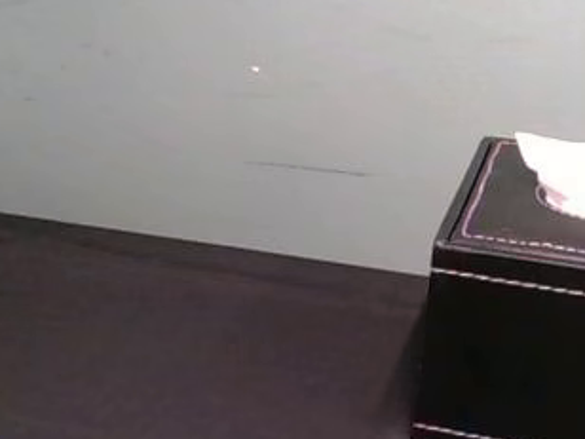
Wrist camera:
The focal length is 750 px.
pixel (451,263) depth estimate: 10 inches
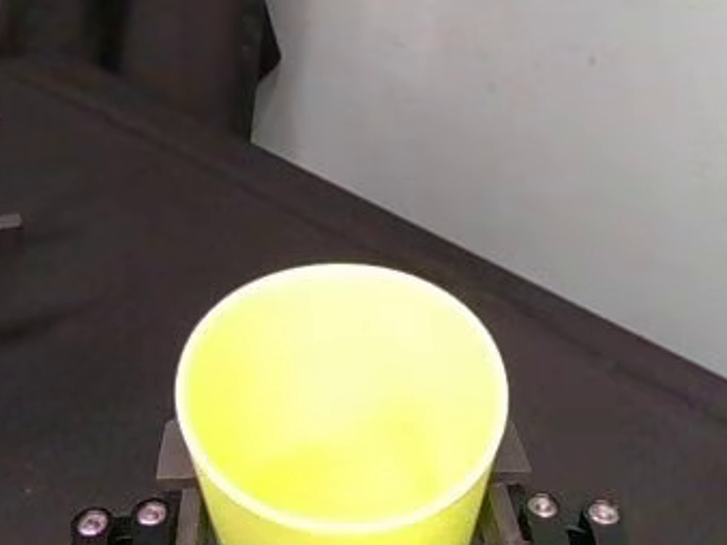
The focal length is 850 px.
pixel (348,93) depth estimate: 39 inches
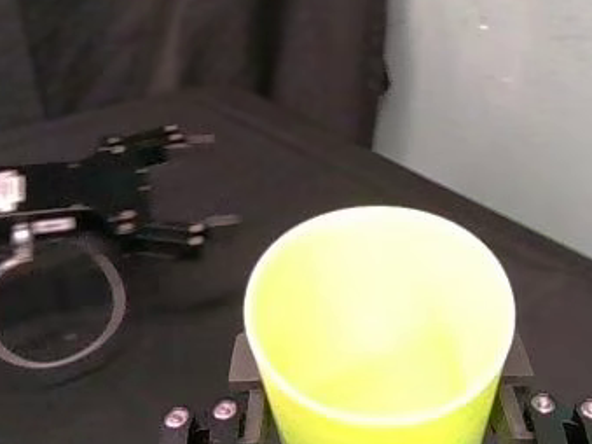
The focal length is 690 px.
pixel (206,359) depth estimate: 18 inches
